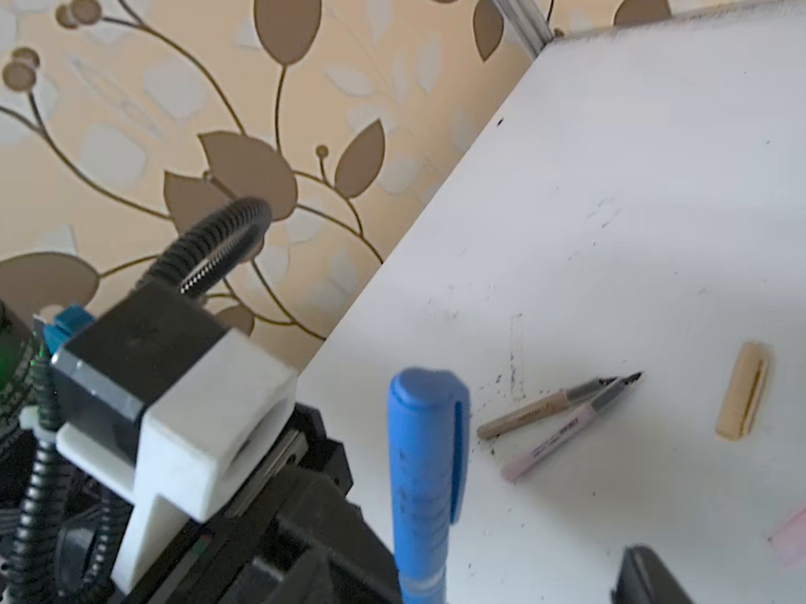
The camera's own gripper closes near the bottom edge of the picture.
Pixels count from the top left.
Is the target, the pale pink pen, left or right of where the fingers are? right
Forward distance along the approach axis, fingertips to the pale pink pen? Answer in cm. 24.2 cm
